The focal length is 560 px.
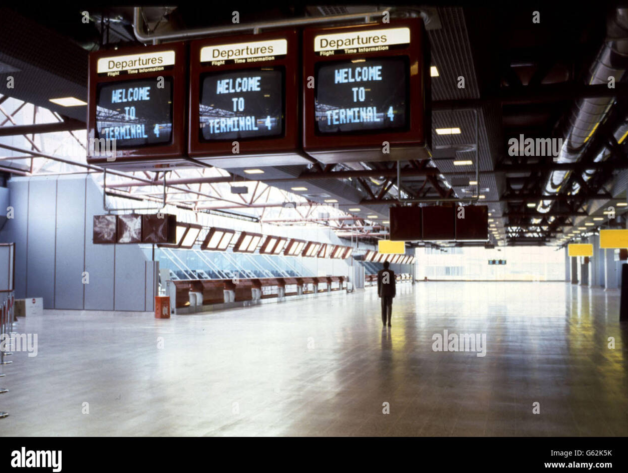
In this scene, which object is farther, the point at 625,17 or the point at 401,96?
the point at 625,17

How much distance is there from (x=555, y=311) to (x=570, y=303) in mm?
5699

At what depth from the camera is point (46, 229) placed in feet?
85.7

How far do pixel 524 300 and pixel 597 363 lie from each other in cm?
2263

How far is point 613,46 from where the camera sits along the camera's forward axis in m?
7.69

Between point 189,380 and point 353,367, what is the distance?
3023mm

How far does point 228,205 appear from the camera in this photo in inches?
1291

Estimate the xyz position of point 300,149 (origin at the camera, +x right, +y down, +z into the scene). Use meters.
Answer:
(-0.13, -0.81, 5.17)

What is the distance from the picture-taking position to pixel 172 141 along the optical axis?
17.9ft

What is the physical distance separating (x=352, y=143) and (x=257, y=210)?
126 feet

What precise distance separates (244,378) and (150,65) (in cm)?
545

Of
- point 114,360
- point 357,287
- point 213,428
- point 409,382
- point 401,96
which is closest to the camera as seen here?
point 401,96

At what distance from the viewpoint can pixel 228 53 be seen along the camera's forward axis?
5399 millimetres

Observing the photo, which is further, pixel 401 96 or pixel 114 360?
pixel 114 360

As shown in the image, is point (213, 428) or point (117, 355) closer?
point (213, 428)

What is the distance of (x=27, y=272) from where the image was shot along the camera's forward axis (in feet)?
85.9

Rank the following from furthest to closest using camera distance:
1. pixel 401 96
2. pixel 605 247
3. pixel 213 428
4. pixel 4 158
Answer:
pixel 605 247 > pixel 4 158 > pixel 213 428 > pixel 401 96

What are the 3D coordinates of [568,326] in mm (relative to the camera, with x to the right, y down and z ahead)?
(7871, 2784, 17409)

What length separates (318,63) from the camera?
518 cm

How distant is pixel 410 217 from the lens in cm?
1676

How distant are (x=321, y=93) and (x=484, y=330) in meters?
13.0

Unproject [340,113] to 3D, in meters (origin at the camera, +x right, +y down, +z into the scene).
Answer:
(0.24, -1.12, 5.11)

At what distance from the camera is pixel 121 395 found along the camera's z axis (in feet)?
25.9
